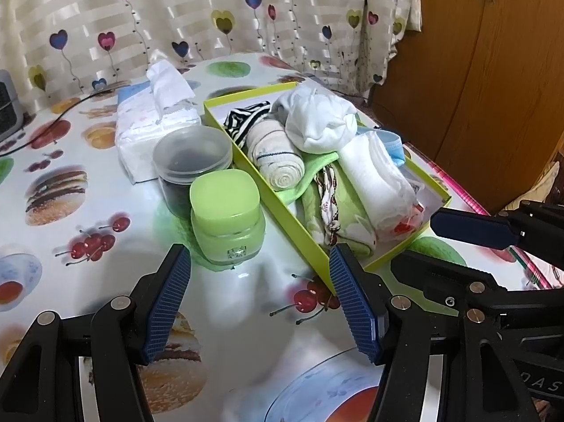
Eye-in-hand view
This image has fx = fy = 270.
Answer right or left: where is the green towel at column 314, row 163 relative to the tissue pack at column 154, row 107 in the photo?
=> right
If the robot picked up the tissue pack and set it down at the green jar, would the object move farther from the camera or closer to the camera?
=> closer
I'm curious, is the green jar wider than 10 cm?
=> No.
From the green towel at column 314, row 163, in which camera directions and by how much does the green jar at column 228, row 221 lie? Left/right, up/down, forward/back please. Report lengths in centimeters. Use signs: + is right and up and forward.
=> (-6.9, -4.1, -6.6)
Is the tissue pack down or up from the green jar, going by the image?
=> up
